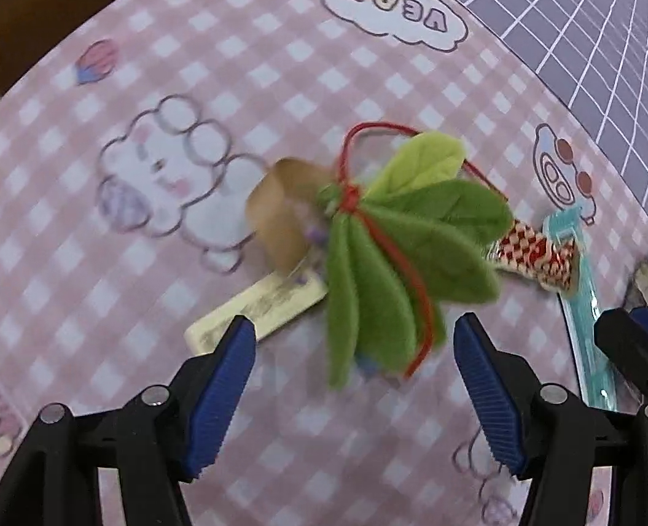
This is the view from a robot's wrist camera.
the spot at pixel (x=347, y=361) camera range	13.0 cm
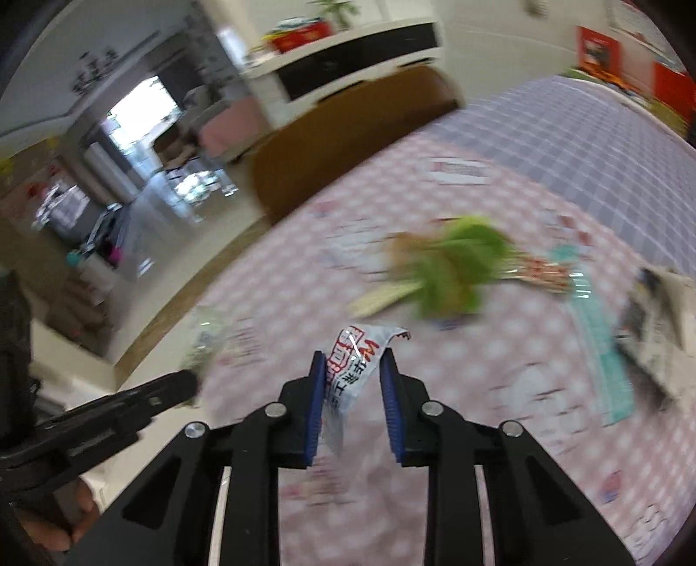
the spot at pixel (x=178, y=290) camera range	157.5 cm
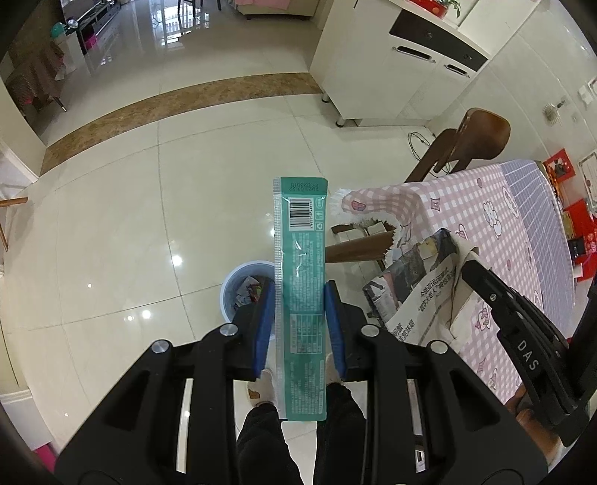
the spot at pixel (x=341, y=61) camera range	101.9 cm
